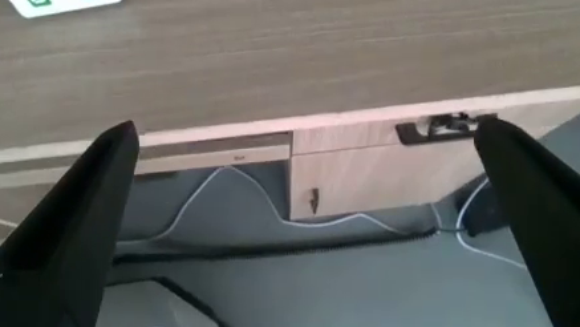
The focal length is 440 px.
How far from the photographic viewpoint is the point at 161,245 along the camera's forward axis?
103.1cm

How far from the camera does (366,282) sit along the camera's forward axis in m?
1.032

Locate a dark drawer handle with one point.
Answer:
(447, 125)

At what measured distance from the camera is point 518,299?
1.031m

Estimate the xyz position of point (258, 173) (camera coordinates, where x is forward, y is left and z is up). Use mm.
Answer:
(1108, 83, -26)

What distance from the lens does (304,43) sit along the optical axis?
0.378m

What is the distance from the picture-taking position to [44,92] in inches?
14.22

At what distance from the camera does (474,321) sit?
3.322 feet

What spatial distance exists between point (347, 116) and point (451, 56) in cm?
10.7

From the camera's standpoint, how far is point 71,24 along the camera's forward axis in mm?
381

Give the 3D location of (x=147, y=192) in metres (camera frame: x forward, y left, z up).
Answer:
(1.058, 0.356, -0.072)

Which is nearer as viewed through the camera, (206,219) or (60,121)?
(60,121)

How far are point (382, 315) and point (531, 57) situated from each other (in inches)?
30.39

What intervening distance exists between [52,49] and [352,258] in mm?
834

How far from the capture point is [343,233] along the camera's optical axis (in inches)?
41.92

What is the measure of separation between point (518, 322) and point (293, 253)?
0.541 m

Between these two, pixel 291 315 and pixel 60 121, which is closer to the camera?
pixel 60 121
